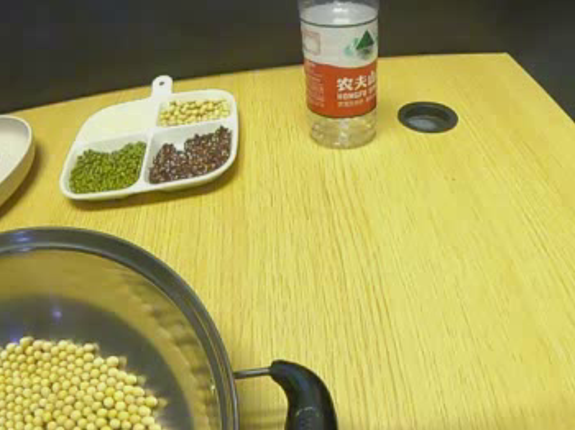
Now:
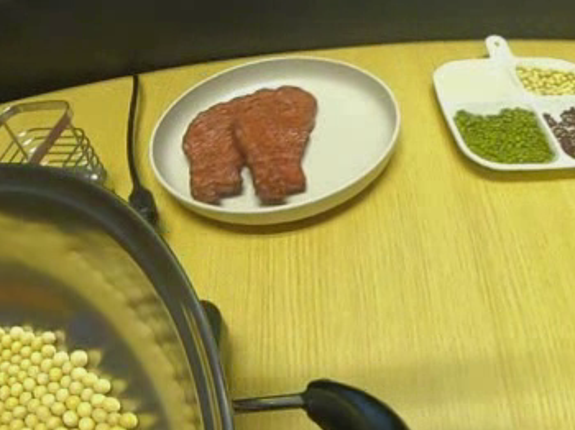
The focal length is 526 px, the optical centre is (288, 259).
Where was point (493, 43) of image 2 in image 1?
[158, 83]
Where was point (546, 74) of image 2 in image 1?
[196, 106]
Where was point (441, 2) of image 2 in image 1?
[123, 51]
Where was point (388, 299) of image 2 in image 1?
out of view
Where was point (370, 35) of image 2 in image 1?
[73, 88]
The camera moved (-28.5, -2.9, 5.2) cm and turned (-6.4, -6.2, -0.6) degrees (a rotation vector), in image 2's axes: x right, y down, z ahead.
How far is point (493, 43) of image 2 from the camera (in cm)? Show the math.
Match in image 1: (158, 83)
Lens distortion: too large to triangulate
Estimated depth ≈ 46.0 cm
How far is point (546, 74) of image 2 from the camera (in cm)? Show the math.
Match in image 1: (196, 106)
Lens distortion: too large to triangulate
Estimated depth ≈ 43.6 cm
